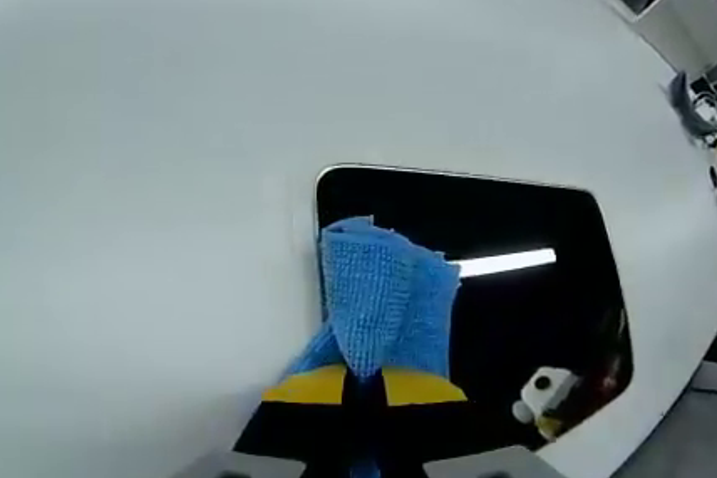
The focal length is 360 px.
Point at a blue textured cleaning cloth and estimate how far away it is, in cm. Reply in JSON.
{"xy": [387, 287], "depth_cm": 12.7}
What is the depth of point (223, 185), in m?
0.151
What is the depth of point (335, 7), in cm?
22.7
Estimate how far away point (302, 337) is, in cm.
13.9
